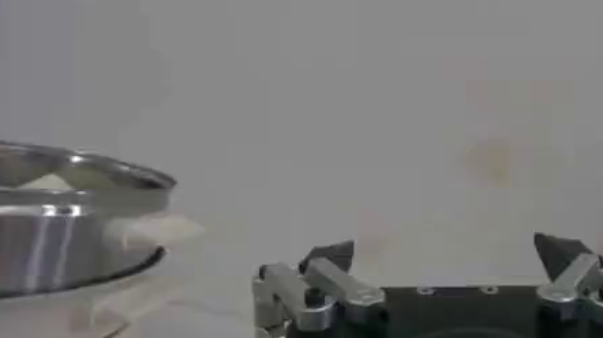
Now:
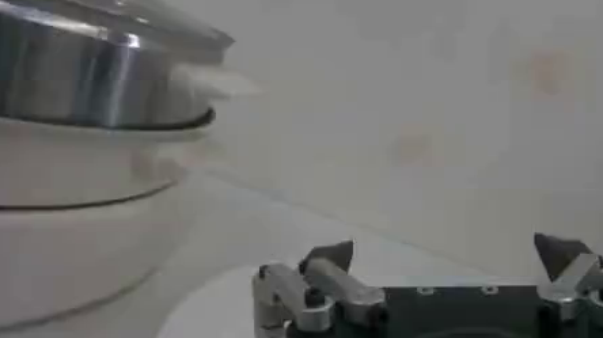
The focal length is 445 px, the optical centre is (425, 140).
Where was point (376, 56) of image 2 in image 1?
[330, 167]
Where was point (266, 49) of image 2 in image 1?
[228, 176]
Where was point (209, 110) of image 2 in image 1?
[159, 249]
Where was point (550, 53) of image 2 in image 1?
[491, 139]
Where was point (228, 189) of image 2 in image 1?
[201, 317]
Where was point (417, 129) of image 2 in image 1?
[378, 230]
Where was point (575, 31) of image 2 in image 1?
[509, 116]
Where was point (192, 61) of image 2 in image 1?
[125, 215]
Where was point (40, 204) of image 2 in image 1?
out of view
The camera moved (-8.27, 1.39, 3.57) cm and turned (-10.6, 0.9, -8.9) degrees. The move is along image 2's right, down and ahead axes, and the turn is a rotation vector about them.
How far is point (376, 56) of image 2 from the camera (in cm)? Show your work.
In image 1: (330, 167)
Lens distortion: small
Corrected for the turn = (330, 167) rotated by (10.6, -0.9, 8.9) degrees = (325, 69)
Disparity in x = 325 - 376 = -51 px
Pixels from centre = 325 - 425 = -100 px
Depth = (focal length · move right - pixels from centre · move ahead) / disparity = (445 · (-8.27) - (-100) · 3.57) / (-51) = (-3680.15 - (-357)) / (-51) = -3323.15 / (-51) = 65.2 cm
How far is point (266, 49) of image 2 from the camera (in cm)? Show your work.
In image 1: (228, 176)
Lens distortion: small
Corrected for the turn = (228, 176) rotated by (10.6, -0.9, 8.9) degrees = (221, 62)
Disparity in x = 221 - 266 = -45 px
Pixels from centre = 221 - 425 = -204 px
Depth = (focal length · move right - pixels from centre · move ahead) / disparity = (445 · (-8.27) - (-204) · 3.57) / (-45) = (-3680.15 - (-728.28)) / (-45) = -2951.87 / (-45) = 65.6 cm
